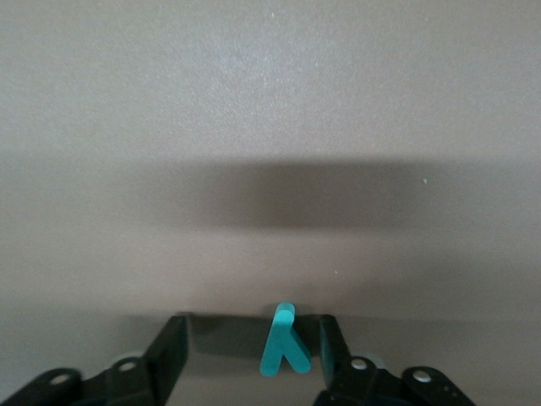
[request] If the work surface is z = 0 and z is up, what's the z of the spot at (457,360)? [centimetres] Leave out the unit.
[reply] 0.0
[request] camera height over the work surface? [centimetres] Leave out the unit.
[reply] 14.0
